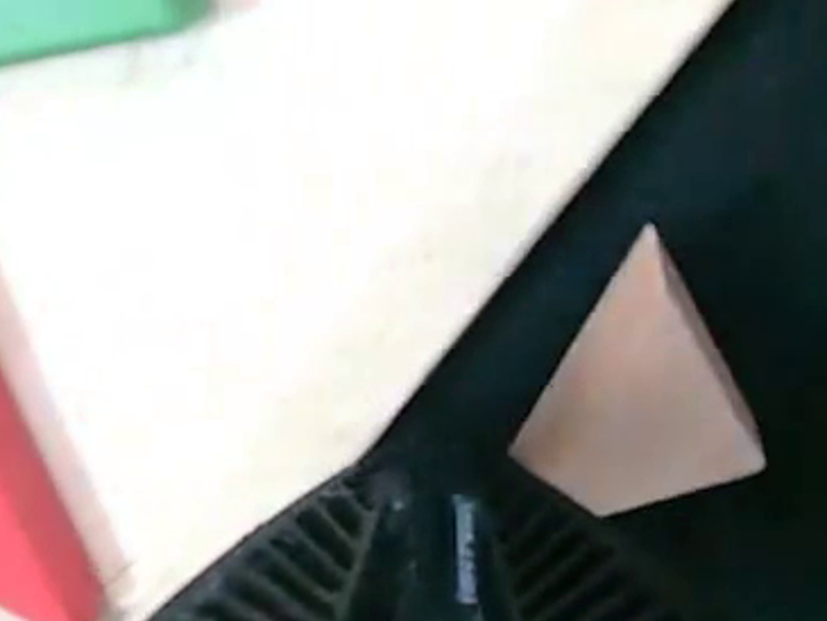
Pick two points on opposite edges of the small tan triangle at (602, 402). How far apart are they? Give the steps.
Real size ≈ 2.6 cm
Edges: (510, 451), (714, 343)
Size in the image = √((714 - 510)² + (451 - 343)²) = 231 px
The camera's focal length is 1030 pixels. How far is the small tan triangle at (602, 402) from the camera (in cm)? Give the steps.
Distance = focal length × real size / size in the image = 1030 × 2.6 / 231 = 11.6 cm
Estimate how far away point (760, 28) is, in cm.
9.5
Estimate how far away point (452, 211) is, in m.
0.102
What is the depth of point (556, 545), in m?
0.107
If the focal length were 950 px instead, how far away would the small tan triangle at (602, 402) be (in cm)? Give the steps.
Distance = focal length × real size / size in the image = 950 × 2.6 / 231 = 10.7 cm
